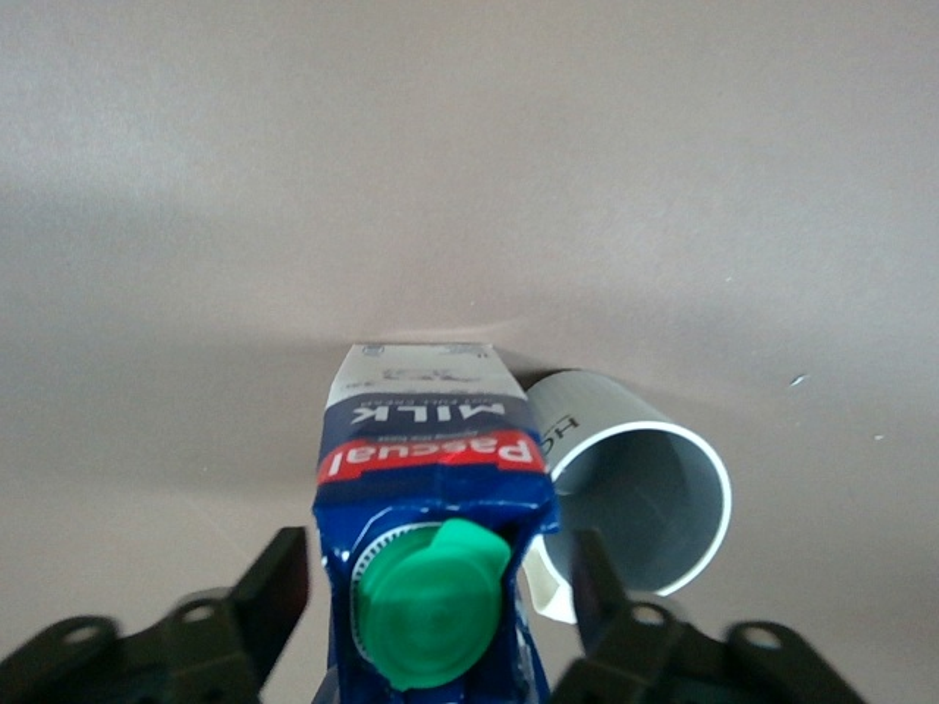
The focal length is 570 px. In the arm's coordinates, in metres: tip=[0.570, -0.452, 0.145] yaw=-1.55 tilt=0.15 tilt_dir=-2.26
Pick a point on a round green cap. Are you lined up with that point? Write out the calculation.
Round green cap: at (429, 594)
Where the gripper would land: (438, 573)
Offset right in the picture ≈ -0.004 m
Offset up in the picture ≈ 0.019 m (measured parallel to the ground, though from here the point appears below the landing spot)
Picture right, in the arm's axes = (cos(yaw), sin(yaw)) = (cos(-1.55), sin(-1.55)) = (0.021, -1.000)
Picture up, in the arm's axes = (-sin(yaw), cos(yaw)) = (1.000, 0.021)
Move = offset right × picture right + offset up × picture up = -0.004 × (0.021, -1.000) + 0.019 × (1.000, 0.021) = (0.019, 0.004) m
New position = tip + move = (0.570, -0.452) + (0.019, 0.004) = (0.589, -0.448) m
Length of the move = √(0.019² + 0.004²) = 0.019 m
Lined up (within 0.02 m)? 0.019 < 0.02, so yes
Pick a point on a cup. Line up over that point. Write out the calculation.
Cup: at (637, 477)
Where the gripper would land: (438, 573)
Offset right in the picture ≈ 0.108 m
Offset up in the picture ≈ -0.025 m (measured parallel to the ground, though from here the point appears above the landing spot)
Picture right, in the arm's axes = (cos(yaw), sin(yaw)) = (cos(-1.55), sin(-1.55)) = (0.021, -1.000)
Picture up, in the arm's axes = (-sin(yaw), cos(yaw)) = (1.000, 0.021)
Move = offset right × picture right + offset up × picture up = 0.108 × (0.021, -1.000) + (-0.025) × (1.000, 0.021) = (-0.023, -0.109) m
New position = tip + move = (0.570, -0.452) + (-0.023, -0.109) = (0.547, -0.561) m
Length of the move = √((-0.023)² + (-0.109)²) = 0.111 m
Lined up to begin with (within 0.02 m)? 0.111 ≥ 0.02, so no
